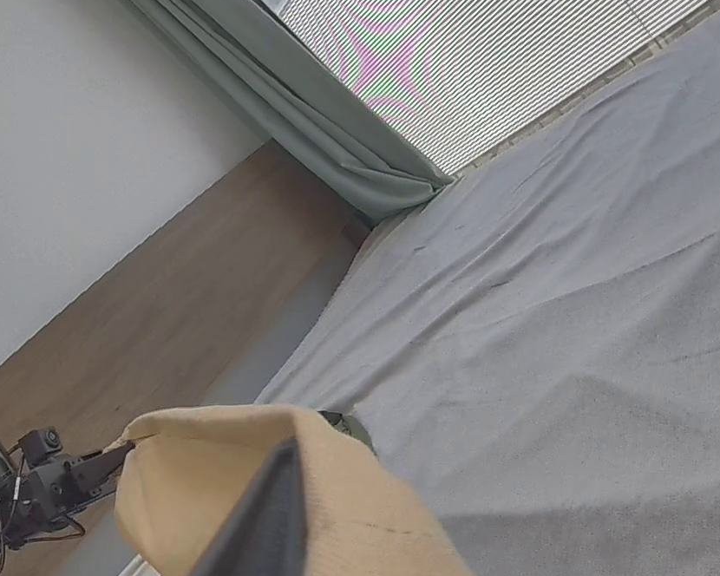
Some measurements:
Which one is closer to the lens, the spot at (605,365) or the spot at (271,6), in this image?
Should be the spot at (605,365).
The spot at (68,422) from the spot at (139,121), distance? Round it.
They're about 36 in apart.
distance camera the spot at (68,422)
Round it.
About 34 in.
